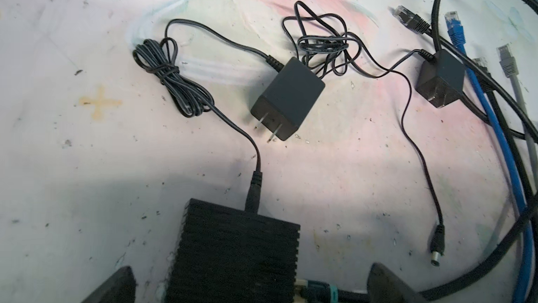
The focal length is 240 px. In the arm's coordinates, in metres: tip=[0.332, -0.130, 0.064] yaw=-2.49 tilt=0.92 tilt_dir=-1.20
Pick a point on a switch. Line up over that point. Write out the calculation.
Switch: pixel (231, 265)
Where the gripper would land: (227, 269)
Offset right in the image ≈ 0.002 m
Offset up in the image ≈ 0.001 m
Image right, in the arm's axes = (cos(yaw), sin(yaw)) = (cos(-2.49), sin(-2.49)) = (-0.795, -0.606)
Image up, in the arm's axes = (-sin(yaw), cos(yaw)) = (0.606, -0.795)
Move = offset right × image right + offset up × image up = 0.002 × (-0.795, -0.606) + 0.001 × (0.606, -0.795) = (-0.001, -0.002) m
New position = tip + move = (0.332, -0.130) + (-0.001, -0.002) = (0.331, -0.132) m
Distance to move = √((-0.001)² + (-0.002)²) = 0.002 m
Lined up to begin with (within 0.02 m)? 0.002 < 0.02, so yes
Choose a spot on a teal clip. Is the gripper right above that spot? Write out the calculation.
Teal clip: pixel (334, 297)
Where the gripper would land: (227, 269)
Offset right in the image ≈ 0.068 m
Offset up in the image ≈ -0.017 m
Image right, in the arm's axes = (cos(yaw), sin(yaw)) = (cos(-2.49), sin(-2.49)) = (-0.795, -0.606)
Image up, in the arm's axes = (-sin(yaw), cos(yaw)) = (0.606, -0.795)
Move = offset right × image right + offset up × image up = 0.068 × (-0.795, -0.606) + (-0.017) × (0.606, -0.795) = (-0.064, -0.028) m
New position = tip + move = (0.332, -0.130) + (-0.064, -0.028) = (0.268, -0.158) m
Distance to move = √((-0.064)² + (-0.028)²) = 0.070 m
Lined up (within 0.02 m)? 0.070 ≥ 0.02, so no
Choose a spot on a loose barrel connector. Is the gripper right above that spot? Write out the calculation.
Loose barrel connector: pixel (438, 251)
Where the gripper would land: (227, 269)
Offset right in the image ≈ 0.178 m
Offset up in the image ≈ 0.005 m
Image right, in the arm's axes = (cos(yaw), sin(yaw)) = (cos(-2.49), sin(-2.49)) = (-0.795, -0.606)
Image up, in the arm's axes = (-sin(yaw), cos(yaw)) = (0.606, -0.795)
Move = offset right × image right + offset up × image up = 0.178 × (-0.795, -0.606) + 0.005 × (0.606, -0.795) = (-0.138, -0.112) m
New position = tip + move = (0.332, -0.130) + (-0.138, -0.112) = (0.194, -0.242) m
Distance to move = √((-0.138)² + (-0.112)²) = 0.178 m
Lined up (within 0.02 m)? 0.178 ≥ 0.02, so no
